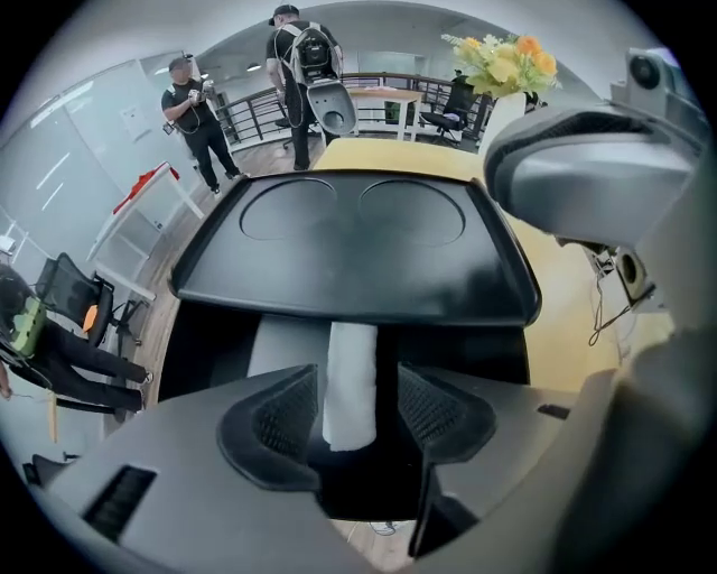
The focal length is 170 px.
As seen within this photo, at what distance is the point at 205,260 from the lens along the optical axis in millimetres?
95

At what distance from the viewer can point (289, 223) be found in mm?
110

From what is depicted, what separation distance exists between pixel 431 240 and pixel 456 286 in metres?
0.034

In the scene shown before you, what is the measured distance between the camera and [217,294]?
0.083m

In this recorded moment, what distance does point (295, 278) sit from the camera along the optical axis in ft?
0.292

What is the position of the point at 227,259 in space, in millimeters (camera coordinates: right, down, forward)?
(-84, -16, 95)

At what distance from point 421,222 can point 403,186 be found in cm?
4.5

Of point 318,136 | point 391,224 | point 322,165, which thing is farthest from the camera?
point 318,136

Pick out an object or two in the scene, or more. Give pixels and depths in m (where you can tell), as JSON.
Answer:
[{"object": "black box", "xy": [359, 259], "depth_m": 0.096}, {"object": "white roll", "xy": [350, 376]}]

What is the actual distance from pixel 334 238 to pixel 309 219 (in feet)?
0.088

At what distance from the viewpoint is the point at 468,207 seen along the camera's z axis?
117 millimetres

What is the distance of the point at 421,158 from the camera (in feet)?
1.058

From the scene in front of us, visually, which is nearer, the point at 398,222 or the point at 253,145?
the point at 398,222

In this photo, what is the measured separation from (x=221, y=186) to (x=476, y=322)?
2.910 metres

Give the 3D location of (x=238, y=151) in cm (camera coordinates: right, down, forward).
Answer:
(-240.0, -267.6, 248.7)

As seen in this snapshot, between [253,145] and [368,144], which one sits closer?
[368,144]

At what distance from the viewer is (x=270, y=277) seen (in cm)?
8.9

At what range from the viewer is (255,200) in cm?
12.7
